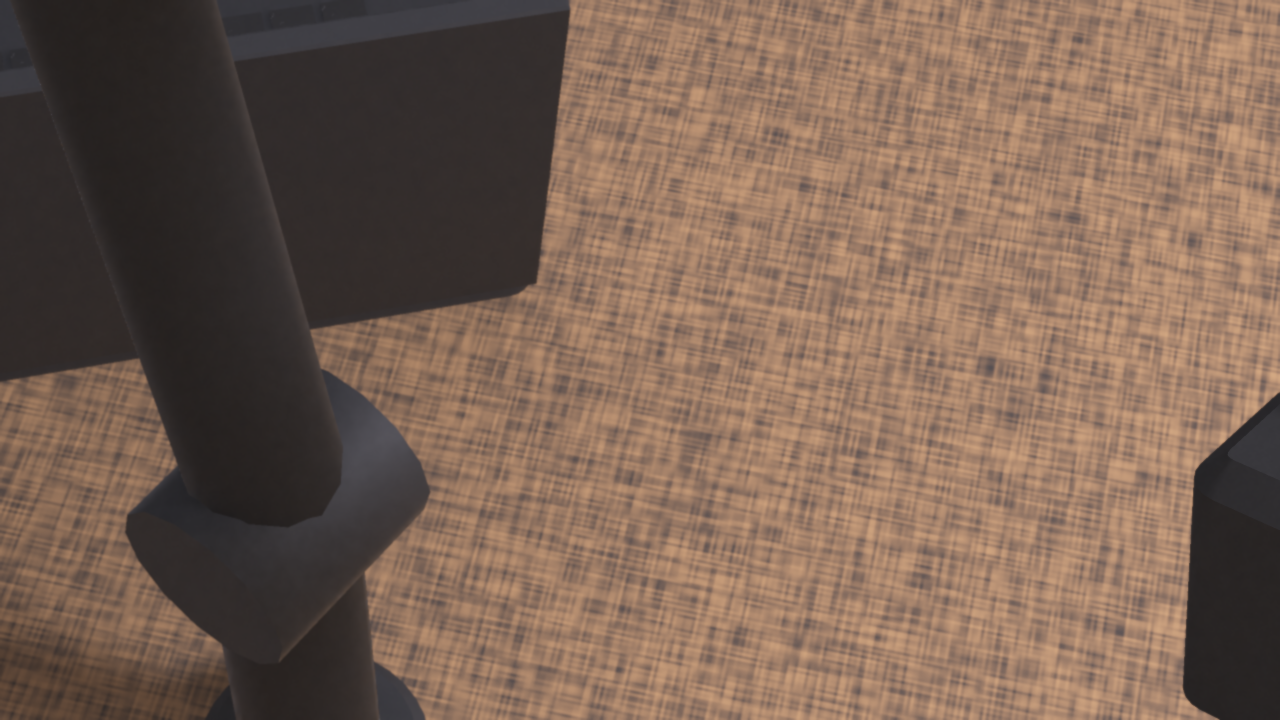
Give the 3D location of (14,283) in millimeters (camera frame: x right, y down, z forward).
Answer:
(-198, -24, 918)

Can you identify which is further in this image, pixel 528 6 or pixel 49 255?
pixel 49 255

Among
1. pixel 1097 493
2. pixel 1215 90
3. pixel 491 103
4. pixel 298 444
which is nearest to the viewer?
pixel 298 444

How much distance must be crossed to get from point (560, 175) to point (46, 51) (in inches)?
17.83

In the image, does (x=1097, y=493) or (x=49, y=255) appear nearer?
(x=49, y=255)

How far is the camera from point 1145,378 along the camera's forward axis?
101.0 cm

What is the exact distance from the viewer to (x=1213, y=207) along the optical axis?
3.450 feet

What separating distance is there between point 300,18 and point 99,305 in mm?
170

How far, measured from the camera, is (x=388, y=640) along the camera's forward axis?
3.101 feet

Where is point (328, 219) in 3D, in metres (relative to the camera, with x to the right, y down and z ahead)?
(-0.099, -0.045, 0.923)

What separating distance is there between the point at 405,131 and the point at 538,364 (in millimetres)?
154

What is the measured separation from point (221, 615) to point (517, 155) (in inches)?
8.29

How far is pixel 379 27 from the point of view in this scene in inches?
31.99

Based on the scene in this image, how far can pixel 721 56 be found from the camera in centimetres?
108.3

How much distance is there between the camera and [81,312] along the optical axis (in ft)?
3.12

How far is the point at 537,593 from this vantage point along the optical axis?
956 mm

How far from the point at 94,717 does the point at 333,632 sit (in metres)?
0.17

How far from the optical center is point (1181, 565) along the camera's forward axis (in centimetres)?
96.9

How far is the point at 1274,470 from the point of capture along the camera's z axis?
0.45 metres

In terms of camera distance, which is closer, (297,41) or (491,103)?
(297,41)

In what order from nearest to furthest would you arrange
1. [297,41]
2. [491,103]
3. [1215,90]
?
[297,41], [491,103], [1215,90]

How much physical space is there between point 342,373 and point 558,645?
5.07 inches

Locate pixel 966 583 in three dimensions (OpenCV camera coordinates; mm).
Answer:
(108, 74, 963)
